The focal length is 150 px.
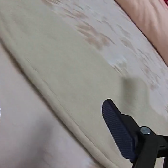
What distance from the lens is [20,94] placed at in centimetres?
14.4

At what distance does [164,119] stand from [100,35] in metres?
0.269

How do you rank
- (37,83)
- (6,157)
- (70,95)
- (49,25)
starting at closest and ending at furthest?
(6,157) < (37,83) < (70,95) < (49,25)

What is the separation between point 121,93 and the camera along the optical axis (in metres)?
0.260

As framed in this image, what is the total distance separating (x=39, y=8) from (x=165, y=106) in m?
0.411

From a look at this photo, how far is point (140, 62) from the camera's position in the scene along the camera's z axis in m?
0.400

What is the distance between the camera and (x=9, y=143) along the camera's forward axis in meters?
0.115

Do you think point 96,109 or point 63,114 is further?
point 96,109

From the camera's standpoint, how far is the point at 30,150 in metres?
0.124

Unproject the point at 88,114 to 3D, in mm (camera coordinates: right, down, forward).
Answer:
(7, 40, 193)

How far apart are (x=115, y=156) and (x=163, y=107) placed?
0.826 feet

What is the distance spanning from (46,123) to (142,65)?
0.342 meters

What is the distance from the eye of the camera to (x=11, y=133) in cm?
12.1

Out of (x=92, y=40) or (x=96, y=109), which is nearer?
(x=96, y=109)

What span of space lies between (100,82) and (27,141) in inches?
5.88

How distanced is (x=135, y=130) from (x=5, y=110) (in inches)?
4.51

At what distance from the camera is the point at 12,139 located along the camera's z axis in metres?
0.118

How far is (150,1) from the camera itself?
24.34 inches

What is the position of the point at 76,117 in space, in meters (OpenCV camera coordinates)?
(-0.008, 0.041, 0.179)

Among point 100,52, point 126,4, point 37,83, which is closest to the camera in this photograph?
point 37,83

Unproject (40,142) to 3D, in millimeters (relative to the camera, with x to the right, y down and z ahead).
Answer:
(-40, 60, 136)

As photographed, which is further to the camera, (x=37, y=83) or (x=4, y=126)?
(x=37, y=83)

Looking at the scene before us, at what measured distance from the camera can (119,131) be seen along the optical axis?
9.4 centimetres
